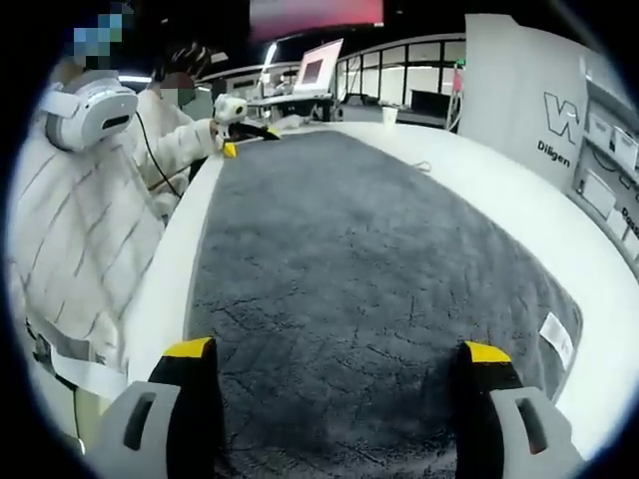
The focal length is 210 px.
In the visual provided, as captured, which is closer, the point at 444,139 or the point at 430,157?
the point at 430,157

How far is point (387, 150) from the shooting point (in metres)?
0.432

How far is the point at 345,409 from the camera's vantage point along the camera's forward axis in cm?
8.2

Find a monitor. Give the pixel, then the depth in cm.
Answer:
(317, 68), 62.9 cm

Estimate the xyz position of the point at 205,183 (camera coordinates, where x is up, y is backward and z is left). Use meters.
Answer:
(0.115, -0.317, 0.223)

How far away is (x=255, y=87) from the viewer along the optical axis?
454.0 cm

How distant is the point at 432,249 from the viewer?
17.2cm

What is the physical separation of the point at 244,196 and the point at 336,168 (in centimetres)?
15.3

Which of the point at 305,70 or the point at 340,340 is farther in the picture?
the point at 305,70

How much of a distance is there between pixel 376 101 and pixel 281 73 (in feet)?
12.601

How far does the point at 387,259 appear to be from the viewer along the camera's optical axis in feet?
0.537

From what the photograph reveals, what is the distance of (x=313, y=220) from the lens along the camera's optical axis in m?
0.206

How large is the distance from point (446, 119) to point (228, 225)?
302.1cm

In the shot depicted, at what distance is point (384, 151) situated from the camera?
42.1 cm

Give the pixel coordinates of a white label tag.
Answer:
(556, 337)

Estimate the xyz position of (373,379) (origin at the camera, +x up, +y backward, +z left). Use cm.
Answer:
(-7.0, -9.4, -2.3)

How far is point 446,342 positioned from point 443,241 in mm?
104

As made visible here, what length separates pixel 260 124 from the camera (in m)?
0.501

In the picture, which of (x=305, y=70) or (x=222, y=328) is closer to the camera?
(x=222, y=328)
